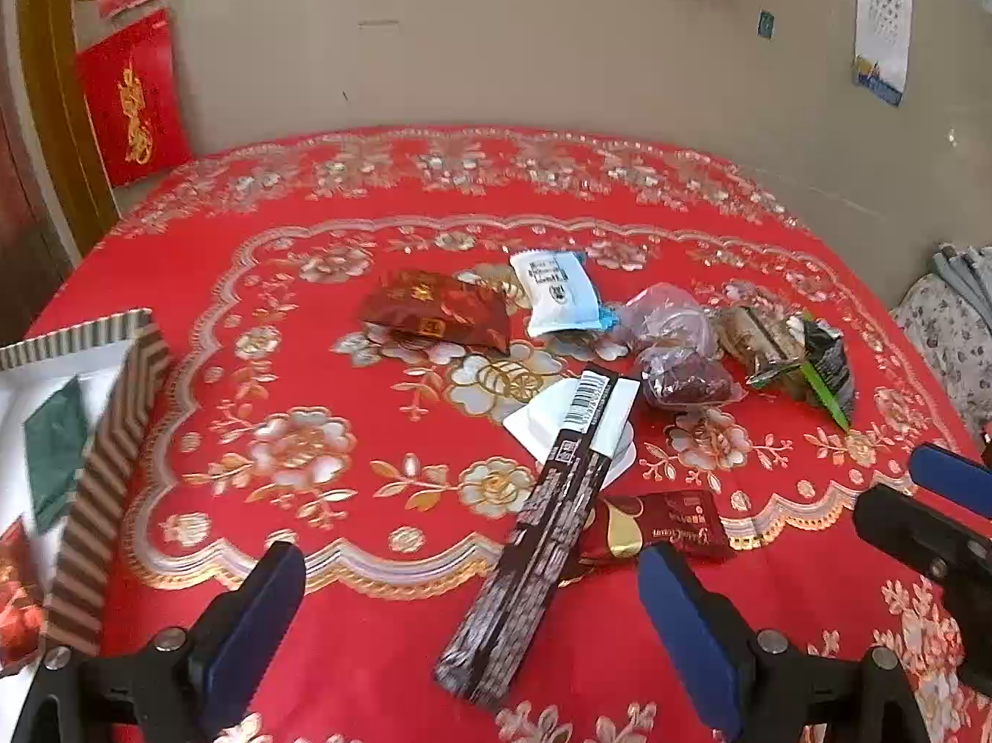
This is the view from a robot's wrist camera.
Could you tell me the width of the long dark bar packet located at (476, 667)?
Answer:
2.1 cm
Which is farther out, the small dark red packet located at (440, 307) or the long dark bar packet located at (476, 667)?
Answer:
The small dark red packet
How long is the small dark red packet located at (440, 307) physically?
Answer:
7.5 cm
